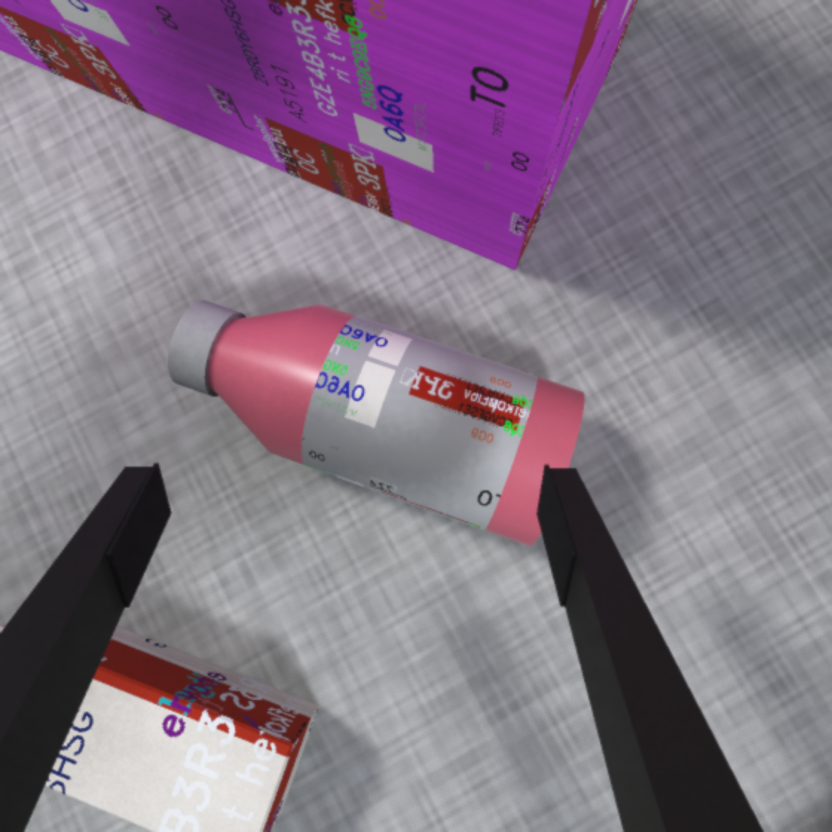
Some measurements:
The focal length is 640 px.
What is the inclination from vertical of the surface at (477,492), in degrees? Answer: Approx. 51 degrees.
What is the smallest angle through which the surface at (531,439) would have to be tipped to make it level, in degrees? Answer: Approx. 6 degrees.
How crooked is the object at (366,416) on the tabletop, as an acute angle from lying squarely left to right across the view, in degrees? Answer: Approx. 20 degrees.
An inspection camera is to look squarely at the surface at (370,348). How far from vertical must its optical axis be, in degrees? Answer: Approx. 31 degrees.
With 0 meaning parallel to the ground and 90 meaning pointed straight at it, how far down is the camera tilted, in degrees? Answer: Approx. 81 degrees.
